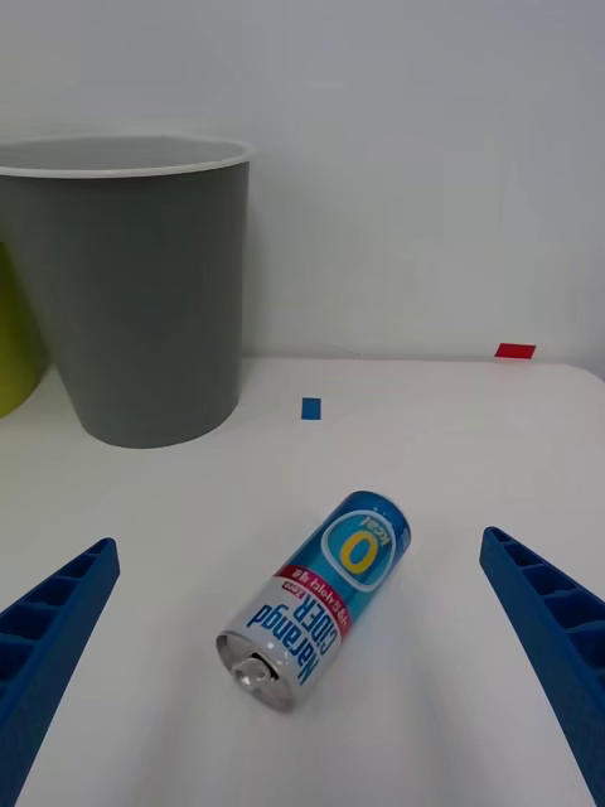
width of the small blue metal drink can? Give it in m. 0.049 m
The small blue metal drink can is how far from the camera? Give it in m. 0.261 m
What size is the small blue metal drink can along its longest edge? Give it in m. 0.138 m
